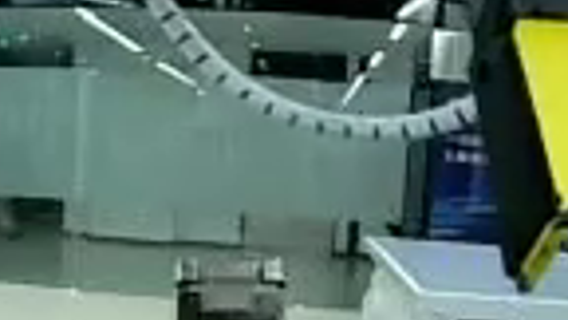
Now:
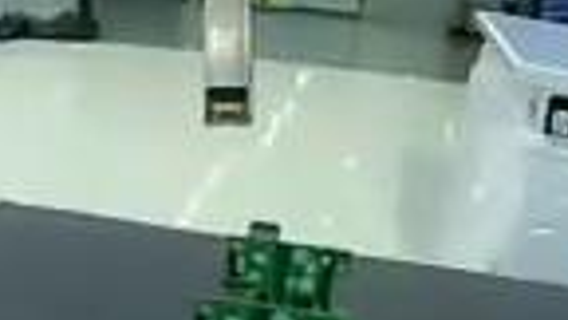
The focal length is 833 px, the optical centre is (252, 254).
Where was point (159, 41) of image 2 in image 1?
[40, 279]
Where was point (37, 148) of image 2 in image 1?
out of view
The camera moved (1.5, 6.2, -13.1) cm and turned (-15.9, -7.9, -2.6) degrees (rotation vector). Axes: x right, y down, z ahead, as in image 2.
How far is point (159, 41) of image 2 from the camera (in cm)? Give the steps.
In image 1: (40, 279)
Lens distortion: too large to triangulate
Estimated depth ≈ 565.2 cm
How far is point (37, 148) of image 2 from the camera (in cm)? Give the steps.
In image 1: out of view, so can't triangulate
Estimated depth ≈ 368.0 cm
